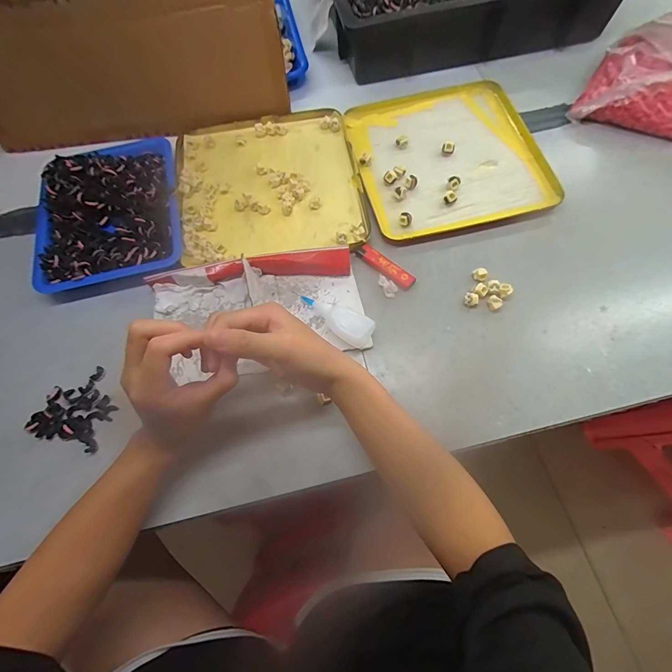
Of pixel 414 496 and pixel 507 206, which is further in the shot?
pixel 507 206

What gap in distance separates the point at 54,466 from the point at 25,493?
3.2 cm

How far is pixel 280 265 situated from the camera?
415 millimetres

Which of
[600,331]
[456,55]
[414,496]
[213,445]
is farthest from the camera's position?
[456,55]

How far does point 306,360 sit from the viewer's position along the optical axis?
279 millimetres

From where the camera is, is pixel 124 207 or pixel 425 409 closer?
pixel 425 409

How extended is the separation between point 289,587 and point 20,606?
31.1 cm

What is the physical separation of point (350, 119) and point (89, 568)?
1.947 ft

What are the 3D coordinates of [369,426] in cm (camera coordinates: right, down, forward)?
(3.0, 8.2, 31.7)

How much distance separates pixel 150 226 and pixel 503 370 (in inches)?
17.36

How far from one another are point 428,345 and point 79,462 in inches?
14.85

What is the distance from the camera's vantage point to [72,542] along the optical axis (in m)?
0.286

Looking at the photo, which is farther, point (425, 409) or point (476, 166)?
point (476, 166)

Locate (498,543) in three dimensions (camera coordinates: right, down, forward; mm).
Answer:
(132, 169, 287)

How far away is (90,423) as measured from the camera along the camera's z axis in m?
0.364

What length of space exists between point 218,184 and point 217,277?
0.149 metres

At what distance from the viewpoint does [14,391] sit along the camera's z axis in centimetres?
37.8

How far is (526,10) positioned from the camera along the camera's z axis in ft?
1.625

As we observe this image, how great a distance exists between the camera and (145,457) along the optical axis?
297 millimetres

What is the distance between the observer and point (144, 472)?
0.298 meters

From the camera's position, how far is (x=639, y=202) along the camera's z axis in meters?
0.453

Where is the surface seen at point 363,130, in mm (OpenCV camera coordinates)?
(39, -294, 504)

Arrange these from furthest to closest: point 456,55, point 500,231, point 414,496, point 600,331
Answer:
point 456,55, point 500,231, point 600,331, point 414,496
